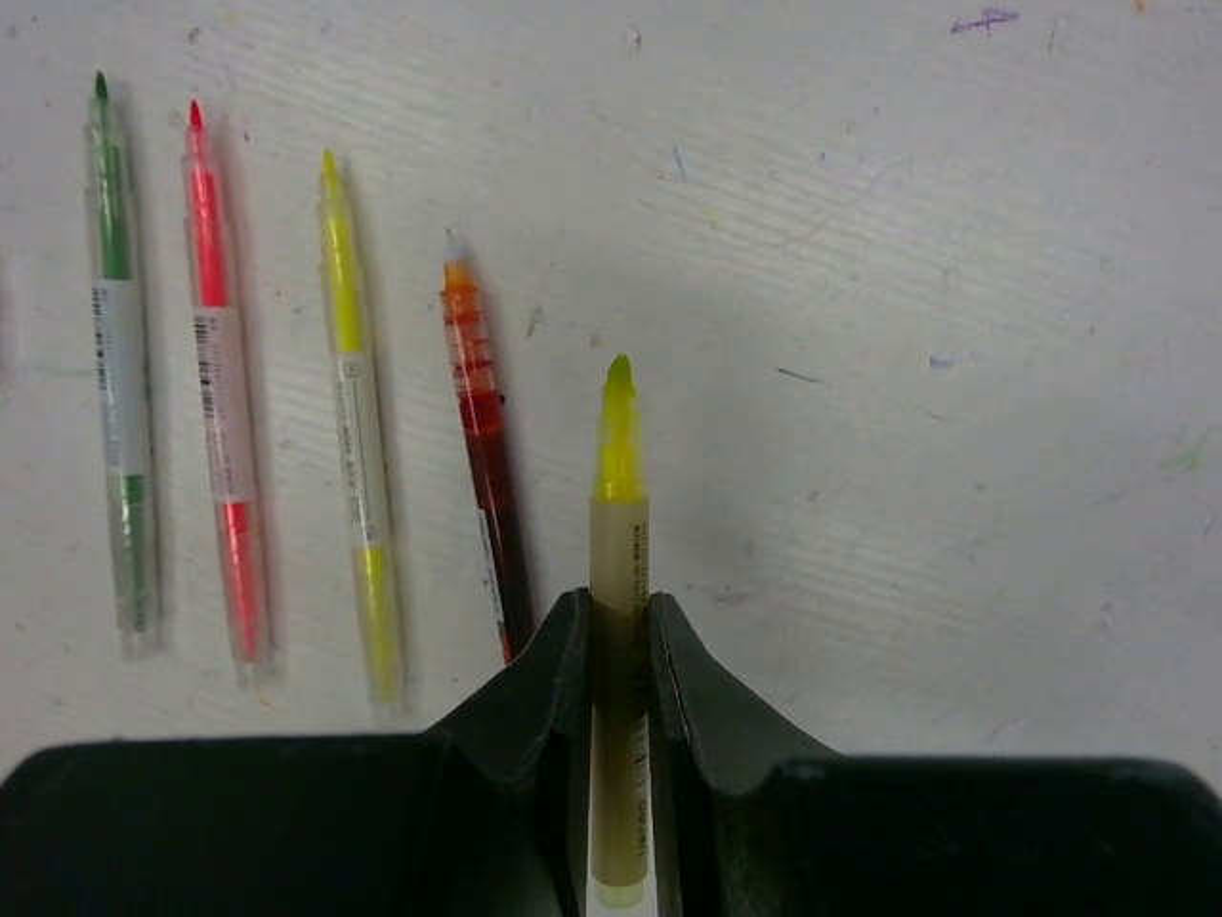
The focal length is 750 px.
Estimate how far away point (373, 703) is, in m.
0.205
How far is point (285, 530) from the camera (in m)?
0.195
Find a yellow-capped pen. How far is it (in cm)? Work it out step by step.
Pixel: (358, 425)
Endpoints: (330, 153), (389, 713)
Size in pixels = √((389 − 330)² + (713 − 153)²) = 563 px
True size ≈ 14.3 cm
Distance from the camera = focal length × true size / size in pixels = 750 × 14.3 / 563 = 19.0 cm
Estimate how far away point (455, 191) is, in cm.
17.3
